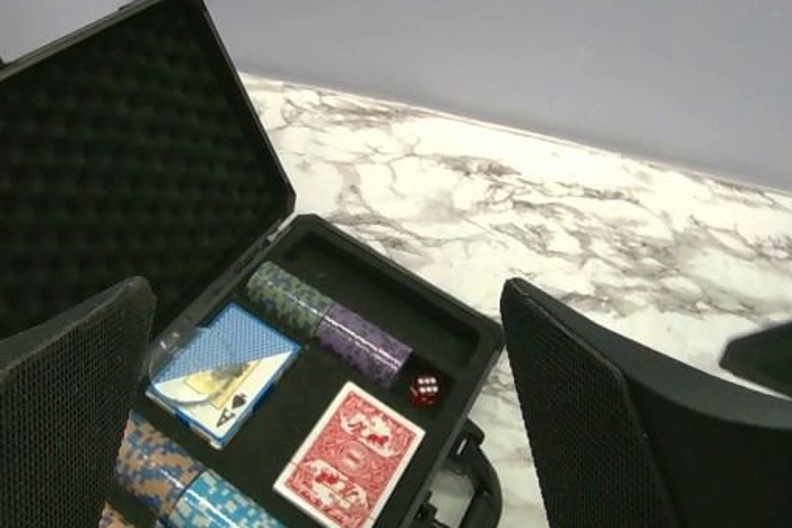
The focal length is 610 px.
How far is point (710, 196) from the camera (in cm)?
73.7
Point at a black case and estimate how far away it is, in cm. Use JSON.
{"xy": [107, 157], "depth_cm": 43.3}
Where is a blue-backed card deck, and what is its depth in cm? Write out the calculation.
Position in the image: (215, 382)
Edge pixels: (181, 421), (262, 320)
Size in the image = √((262 − 181)² + (421 − 320)²) = 129 px
Actual size ≈ 9.1 cm
Depth = focal length × actual size / size in the image = 610 × 9.1 / 129 = 43.0 cm
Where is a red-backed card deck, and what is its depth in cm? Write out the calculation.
Position in the image: (342, 472)
Edge pixels: (313, 519), (391, 409)
Size in the image = √((391 − 313)² + (519 − 409)²) = 135 px
Actual size ≈ 8.9 cm
Depth = focal length × actual size / size in the image = 610 × 8.9 / 135 = 40.2 cm
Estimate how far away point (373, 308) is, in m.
0.518
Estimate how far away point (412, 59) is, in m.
0.726
